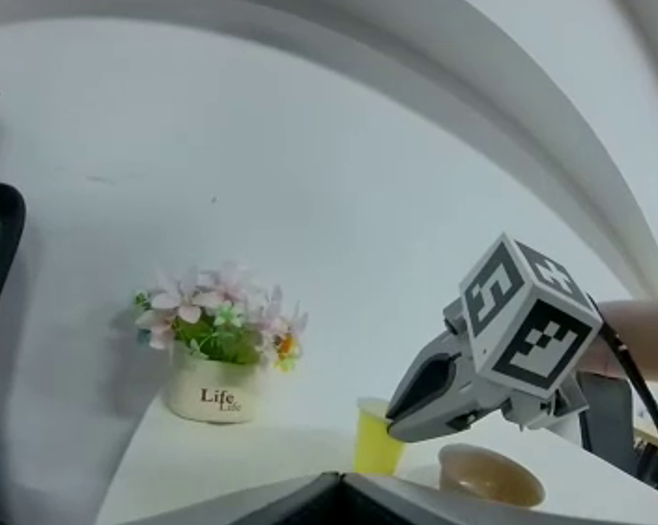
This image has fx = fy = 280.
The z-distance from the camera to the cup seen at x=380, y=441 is 23.6 cm.
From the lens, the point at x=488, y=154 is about 59.9 cm away.
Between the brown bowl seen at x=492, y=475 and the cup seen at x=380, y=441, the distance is 12.7 cm.
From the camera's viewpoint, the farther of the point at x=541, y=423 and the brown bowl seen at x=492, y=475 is the brown bowl seen at x=492, y=475.
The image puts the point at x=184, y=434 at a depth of 25.7 cm.
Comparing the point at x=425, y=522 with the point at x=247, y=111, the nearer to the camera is the point at x=425, y=522.
